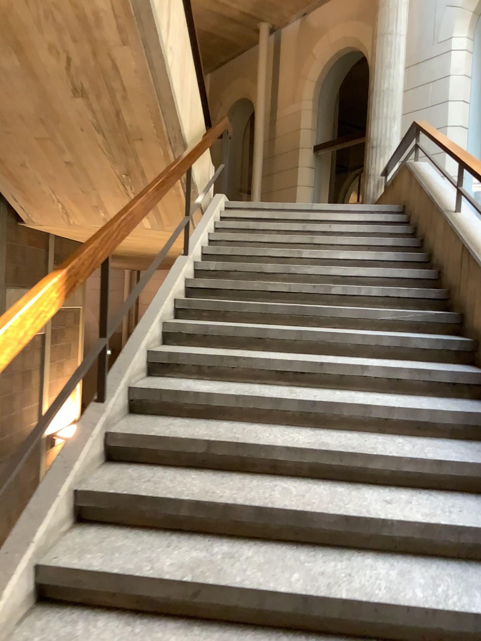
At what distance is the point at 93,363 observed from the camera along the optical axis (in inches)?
99.2

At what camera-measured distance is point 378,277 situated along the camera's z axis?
4.09 metres

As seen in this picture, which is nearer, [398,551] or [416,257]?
[398,551]

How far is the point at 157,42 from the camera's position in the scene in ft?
13.2

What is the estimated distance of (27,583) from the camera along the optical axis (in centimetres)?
180

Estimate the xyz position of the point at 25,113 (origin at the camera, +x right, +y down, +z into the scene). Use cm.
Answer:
(-183, -172, 455)

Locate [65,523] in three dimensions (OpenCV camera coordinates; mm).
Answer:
(-684, 823, 2086)

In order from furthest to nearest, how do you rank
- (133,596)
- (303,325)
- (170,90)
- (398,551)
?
(170,90)
(303,325)
(398,551)
(133,596)

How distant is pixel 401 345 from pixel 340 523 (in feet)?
4.76

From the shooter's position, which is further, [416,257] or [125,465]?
[416,257]

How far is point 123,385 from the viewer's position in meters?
2.74

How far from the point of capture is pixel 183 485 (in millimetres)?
2217

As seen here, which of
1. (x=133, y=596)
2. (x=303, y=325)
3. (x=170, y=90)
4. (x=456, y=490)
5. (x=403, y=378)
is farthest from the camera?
(x=170, y=90)

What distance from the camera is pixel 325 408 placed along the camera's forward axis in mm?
2721

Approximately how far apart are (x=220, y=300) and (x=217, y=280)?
0.36 metres

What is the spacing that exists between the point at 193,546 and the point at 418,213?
12.5 ft

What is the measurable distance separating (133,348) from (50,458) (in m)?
0.94

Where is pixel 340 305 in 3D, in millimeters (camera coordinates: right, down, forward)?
(706, -56, 3713)

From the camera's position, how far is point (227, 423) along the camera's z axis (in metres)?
2.64

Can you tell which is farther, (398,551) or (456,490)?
(456,490)

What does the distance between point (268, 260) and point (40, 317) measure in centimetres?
280

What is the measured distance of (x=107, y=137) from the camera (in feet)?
15.6

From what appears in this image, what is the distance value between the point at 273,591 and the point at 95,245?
1.57 meters
